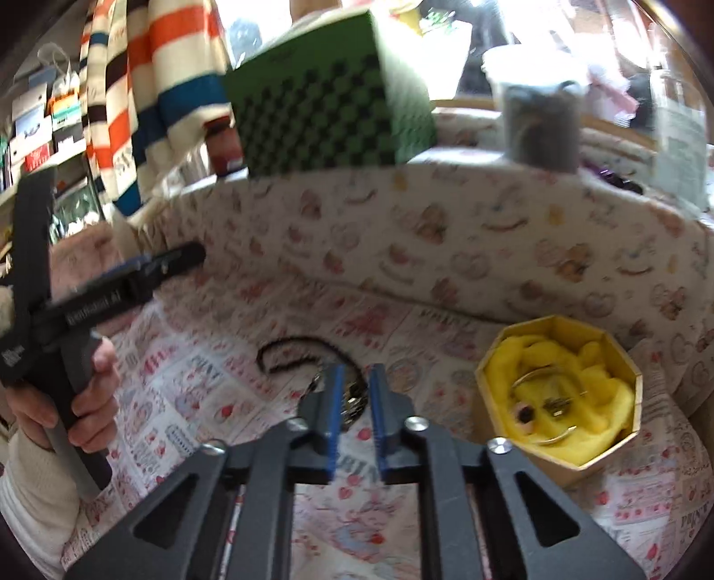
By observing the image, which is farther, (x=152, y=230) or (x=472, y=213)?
(x=152, y=230)

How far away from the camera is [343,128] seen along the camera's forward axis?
0.182 meters

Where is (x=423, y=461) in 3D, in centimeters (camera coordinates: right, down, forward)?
(1.9, 4.4, 6.4)

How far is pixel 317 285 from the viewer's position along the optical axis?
0.334m

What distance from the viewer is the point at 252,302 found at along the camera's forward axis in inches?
12.63

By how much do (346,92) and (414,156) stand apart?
3.24 inches

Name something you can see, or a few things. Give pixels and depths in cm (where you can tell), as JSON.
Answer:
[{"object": "black bead bracelet", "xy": [290, 353]}, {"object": "silver charm bracelet", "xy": [353, 397]}, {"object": "octagonal box", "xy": [562, 393], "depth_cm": 14.5}]

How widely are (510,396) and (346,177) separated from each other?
227 millimetres

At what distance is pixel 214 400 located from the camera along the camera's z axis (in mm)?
199

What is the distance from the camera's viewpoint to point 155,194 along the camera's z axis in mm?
360

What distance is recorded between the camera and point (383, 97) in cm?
15.3

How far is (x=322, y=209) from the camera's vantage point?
273 millimetres

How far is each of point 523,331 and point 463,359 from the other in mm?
55

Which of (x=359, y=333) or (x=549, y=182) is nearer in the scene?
(x=549, y=182)

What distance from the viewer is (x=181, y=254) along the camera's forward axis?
14.1 centimetres

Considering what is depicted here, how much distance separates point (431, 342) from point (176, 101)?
453 millimetres

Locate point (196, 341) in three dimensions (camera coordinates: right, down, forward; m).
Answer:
(-0.180, 0.045, 0.270)
